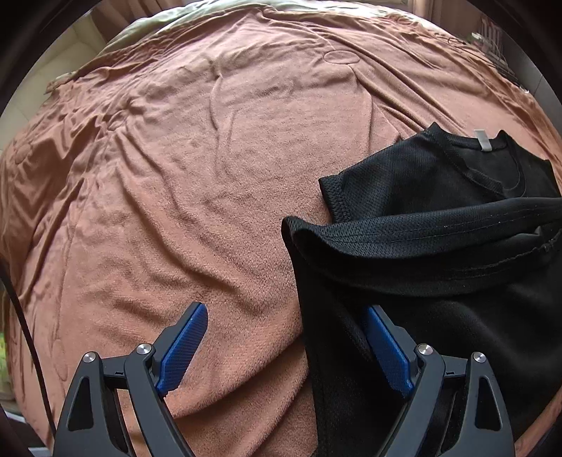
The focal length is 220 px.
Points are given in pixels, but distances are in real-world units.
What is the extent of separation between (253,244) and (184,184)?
91 millimetres

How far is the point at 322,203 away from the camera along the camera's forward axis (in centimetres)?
14.9

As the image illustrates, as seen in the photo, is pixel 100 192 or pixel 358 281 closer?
pixel 358 281

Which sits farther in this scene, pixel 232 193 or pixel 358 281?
pixel 232 193

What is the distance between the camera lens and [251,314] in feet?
0.407

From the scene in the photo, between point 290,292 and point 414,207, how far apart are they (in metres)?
0.107

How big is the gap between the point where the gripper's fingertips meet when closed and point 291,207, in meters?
0.063

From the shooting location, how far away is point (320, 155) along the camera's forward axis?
16.6 centimetres

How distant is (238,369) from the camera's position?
0.104 m

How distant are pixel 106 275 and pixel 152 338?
0.086m

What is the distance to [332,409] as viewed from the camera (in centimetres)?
9.1

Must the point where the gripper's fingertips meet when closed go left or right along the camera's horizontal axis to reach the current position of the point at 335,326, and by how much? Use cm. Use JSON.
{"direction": "right", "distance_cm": 2.9}

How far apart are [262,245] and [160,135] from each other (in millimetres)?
209

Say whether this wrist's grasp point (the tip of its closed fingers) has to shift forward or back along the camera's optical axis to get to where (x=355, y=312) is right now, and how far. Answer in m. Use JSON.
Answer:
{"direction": "back", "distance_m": 0.019}

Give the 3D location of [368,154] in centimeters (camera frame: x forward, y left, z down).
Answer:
(16.3, -7.3, -7.7)

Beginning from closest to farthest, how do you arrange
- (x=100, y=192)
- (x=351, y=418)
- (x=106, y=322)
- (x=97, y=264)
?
(x=351, y=418) < (x=106, y=322) < (x=97, y=264) < (x=100, y=192)

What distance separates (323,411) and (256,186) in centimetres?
15.9

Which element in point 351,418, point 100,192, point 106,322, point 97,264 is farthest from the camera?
point 100,192

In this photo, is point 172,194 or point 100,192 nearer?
point 172,194

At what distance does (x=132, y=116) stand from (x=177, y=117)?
0.123 m

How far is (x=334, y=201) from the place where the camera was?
13.8 cm

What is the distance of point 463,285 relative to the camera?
9.8cm

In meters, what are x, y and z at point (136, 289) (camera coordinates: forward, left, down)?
(0.139, 0.115, 0.036)

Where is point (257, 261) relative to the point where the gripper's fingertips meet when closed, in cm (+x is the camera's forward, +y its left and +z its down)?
(0.6, 1.5, -2.4)

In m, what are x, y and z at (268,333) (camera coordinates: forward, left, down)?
(0.114, 0.008, 0.050)

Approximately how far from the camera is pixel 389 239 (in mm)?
96

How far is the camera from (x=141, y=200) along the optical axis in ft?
0.555
